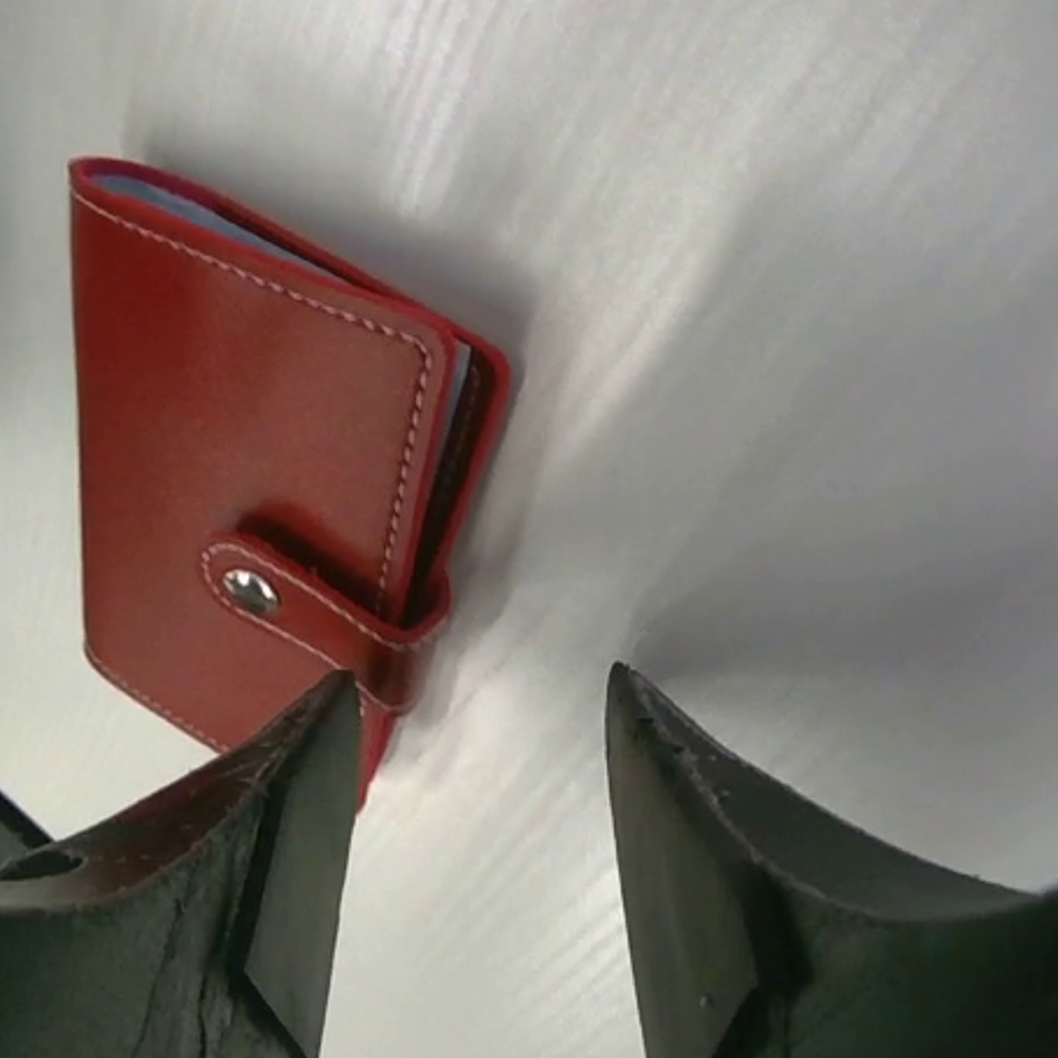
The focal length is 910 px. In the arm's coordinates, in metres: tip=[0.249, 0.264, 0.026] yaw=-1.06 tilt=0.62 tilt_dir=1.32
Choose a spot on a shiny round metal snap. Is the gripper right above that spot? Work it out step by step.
Shiny round metal snap: at (252, 591)
Going straight down, the gripper lands at: (523, 646)
Offset right in the image ~ -0.039 m
Offset up in the image ~ 0.012 m
Image right, in the arm's axes = (cos(yaw), sin(yaw)) = (cos(-1.06), sin(-1.06)) = (0.489, -0.872)
Image up, in the arm's axes = (-sin(yaw), cos(yaw)) = (0.872, 0.489)
Move = offset right * image right + offset up * image up = -0.039 * (0.489, -0.872) + 0.012 * (0.872, 0.489) = (-0.009, 0.040) m
Goal = tip + move = (0.249, 0.264) + (-0.009, 0.040) = (0.240, 0.304) m
Distance to move = sqrt((-0.009)**2 + 0.040**2) = 0.041 m
Lined up (within 0.02 m)? 0.041 >= 0.02, so no
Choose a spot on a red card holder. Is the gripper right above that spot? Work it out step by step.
Red card holder: at (287, 424)
Going straight down, the gripper lands at: (523, 646)
Offset right in the image ~ -0.031 m
Offset up in the image ~ 0.041 m
Image right, in the arm's axes = (cos(yaw), sin(yaw)) = (cos(-1.06), sin(-1.06)) = (0.489, -0.872)
Image up, in the arm's axes = (-sin(yaw), cos(yaw)) = (0.872, 0.489)
Move = offset right * image right + offset up * image up = -0.031 * (0.489, -0.872) + 0.041 * (0.872, 0.489) = (0.021, 0.047) m
Goal = tip + move = (0.249, 0.264) + (0.021, 0.047) = (0.270, 0.311) m
Distance to move = sqrt(0.021**2 + 0.047**2) = 0.051 m
Lined up (within 0.02 m)? 0.051 >= 0.02, so no
